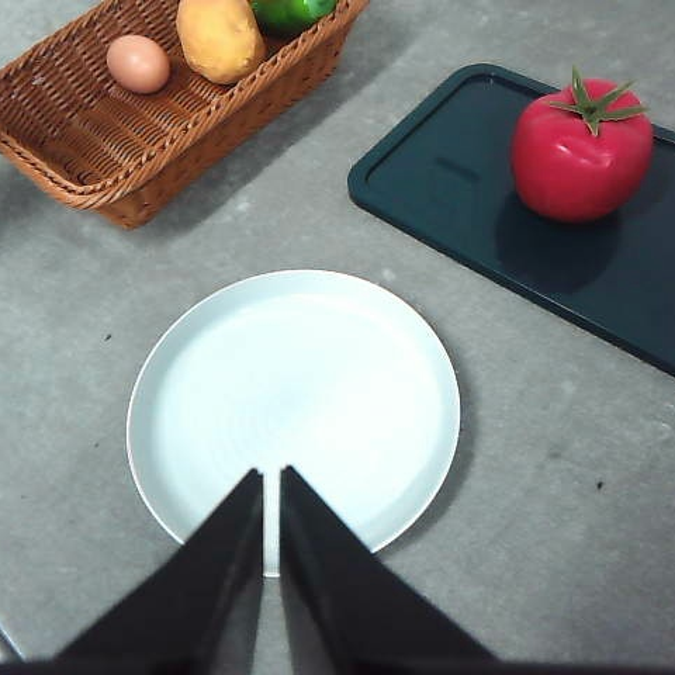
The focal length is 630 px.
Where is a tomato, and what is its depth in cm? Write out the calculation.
Position in the image: (580, 149)
Opposite edges: (559, 220), (602, 81)
Size in pixels = √((602 − 559)² + (220 − 81)²) = 145 px
Actual size ≈ 8.2 cm
Depth = focal length × actual size / size in pixels = 630 × 8.2 / 145 = 35.6 cm
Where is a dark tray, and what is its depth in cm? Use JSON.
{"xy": [468, 175], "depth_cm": 43.6}
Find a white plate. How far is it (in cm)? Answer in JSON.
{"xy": [293, 408], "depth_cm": 36.8}
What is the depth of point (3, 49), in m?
0.639
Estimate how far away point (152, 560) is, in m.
0.339
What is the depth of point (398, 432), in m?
0.348
